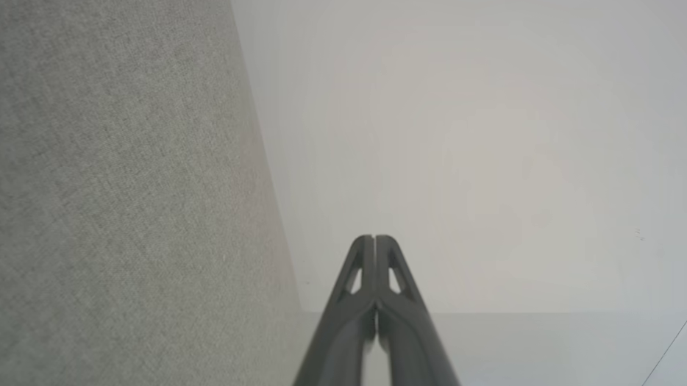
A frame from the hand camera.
Camera-wise, the spot at pixel <87, 243> or the spot at pixel <221, 254>, which is closer? Use a full sentence. -> From the camera's viewpoint, the closer of the spot at pixel <87, 243> and the spot at pixel <221, 254> is the spot at pixel <87, 243>.
From the camera's point of view, is the spot at pixel <229, 302> more than 10 centimetres away? -> Yep.
How distant is the spot at pixel <97, 41> from the spot at pixel <54, 353>? Round it. Use a full sentence. -> The straight-line distance between the spot at pixel <54, 353> and the spot at pixel <97, 41> is 14 centimetres.
I need to know: is the spot at pixel <97, 41> over 40 centimetres from the camera? -> Nope.
Checking: how far is the spot at pixel <179, 245> from my camera right now? Round it. Use a full sentence. -> Measured from the camera, the spot at pixel <179, 245> is 23 centimetres away.
Distance from the spot at pixel <179, 245> to the spot at pixel <114, 272>? Round it. Use a full sentence. -> The straight-line distance between the spot at pixel <114, 272> and the spot at pixel <179, 245> is 5 centimetres.
The spot at pixel <114, 272> or the spot at pixel <54, 353>: which one is farther away from the camera? Use a full sentence. -> Between the spot at pixel <114, 272> and the spot at pixel <54, 353>, the greater distance from the camera belongs to the spot at pixel <114, 272>.
